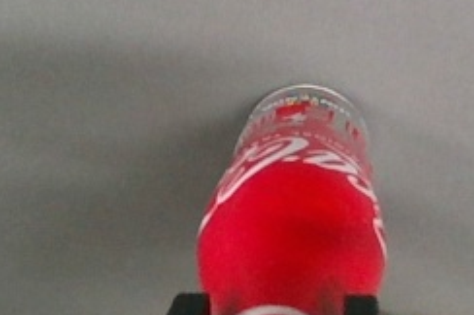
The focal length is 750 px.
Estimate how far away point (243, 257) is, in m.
0.160
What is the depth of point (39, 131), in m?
0.295
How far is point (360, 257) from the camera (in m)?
0.169
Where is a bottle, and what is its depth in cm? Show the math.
Pixel: (292, 234)
Edges: (204, 290), (375, 292)
Size in the image = √((375 − 204)² + (292 − 290)²) = 171 px
Actual size ≈ 3.8 cm
Depth = focal length × actual size / size in the image = 750 × 3.8 / 171 = 16.7 cm
